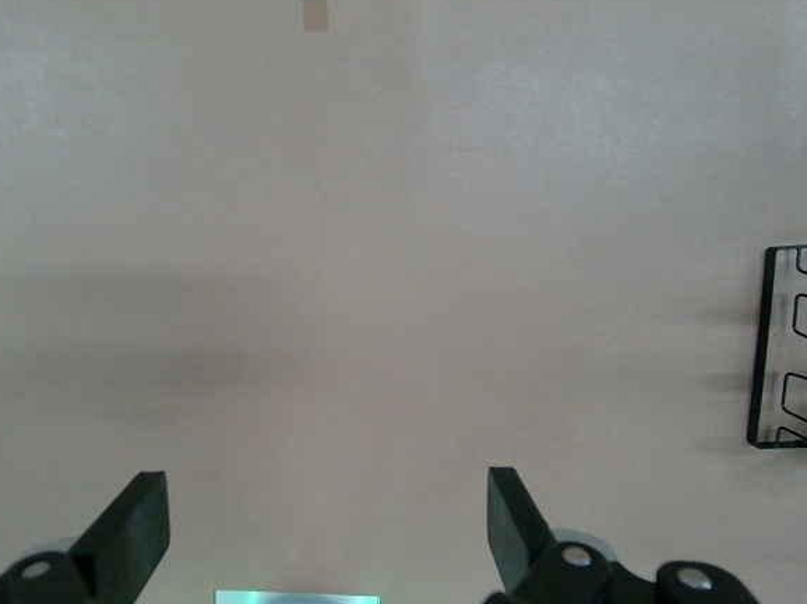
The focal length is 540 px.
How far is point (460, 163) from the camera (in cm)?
54.6
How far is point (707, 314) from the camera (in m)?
0.576
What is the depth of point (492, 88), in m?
0.532
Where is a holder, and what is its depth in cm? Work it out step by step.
Pixel: (779, 353)
Opposite edges: (776, 247), (776, 448)
Span in pixels = 448 - 247 = 201 px
Actual span ≈ 22.6 cm
Depth = focal length · actual span / span in pixels = 540 · 22.6 / 201 = 60.7 cm
